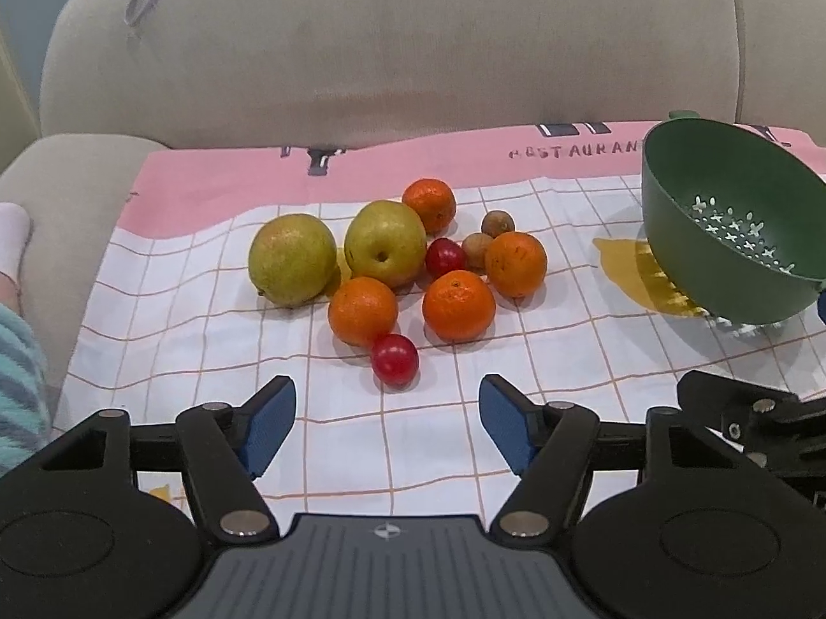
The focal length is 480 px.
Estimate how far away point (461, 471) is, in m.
0.245
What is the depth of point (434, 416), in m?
0.270
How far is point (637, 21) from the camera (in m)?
0.451
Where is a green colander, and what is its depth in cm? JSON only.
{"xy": [747, 223], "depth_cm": 34.5}
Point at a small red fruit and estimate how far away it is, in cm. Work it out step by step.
Pixel: (395, 360)
Endpoints: (386, 335), (404, 388)
Size in the image = √((404 - 386)² + (388 - 335)²) = 56 px
True size ≈ 3.5 cm
Depth = focal length × true size / size in the image = 480 × 3.5 / 56 = 30.0 cm
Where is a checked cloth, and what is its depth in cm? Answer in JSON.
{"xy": [231, 350], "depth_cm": 32.8}
